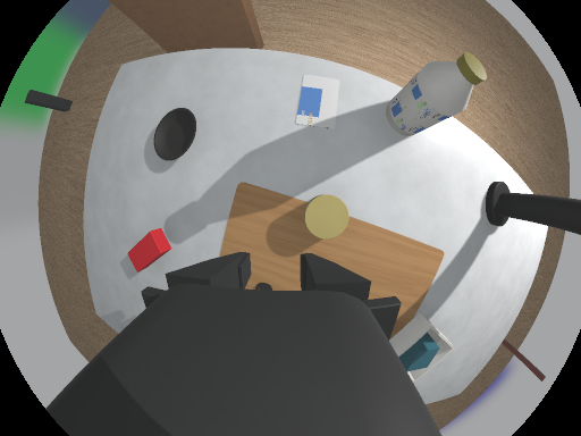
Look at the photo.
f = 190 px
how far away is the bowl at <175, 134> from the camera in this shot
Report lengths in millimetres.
253
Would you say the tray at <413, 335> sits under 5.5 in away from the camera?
No.
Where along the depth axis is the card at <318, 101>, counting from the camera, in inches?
9.4
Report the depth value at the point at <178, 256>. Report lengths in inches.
11.1
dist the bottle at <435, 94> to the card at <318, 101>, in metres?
0.159
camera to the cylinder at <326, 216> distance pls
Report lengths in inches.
9.0
